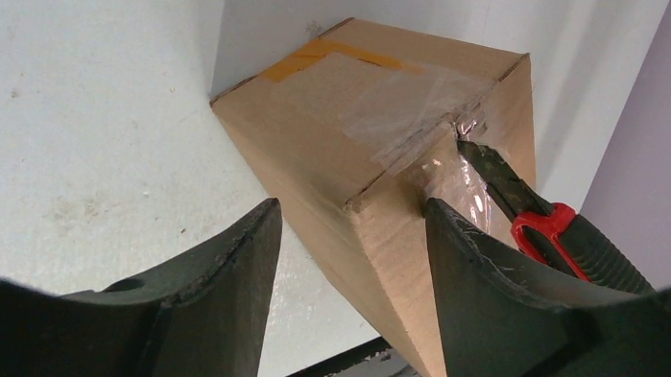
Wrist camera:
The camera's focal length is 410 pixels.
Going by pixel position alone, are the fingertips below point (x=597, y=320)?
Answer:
No
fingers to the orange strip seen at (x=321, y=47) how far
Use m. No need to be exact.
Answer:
About 0.11 m
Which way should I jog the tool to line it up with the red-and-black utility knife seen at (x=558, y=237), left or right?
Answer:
Right
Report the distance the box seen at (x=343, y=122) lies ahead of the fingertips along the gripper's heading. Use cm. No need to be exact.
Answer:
About 3 cm
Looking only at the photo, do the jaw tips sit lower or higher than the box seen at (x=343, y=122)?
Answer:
Lower
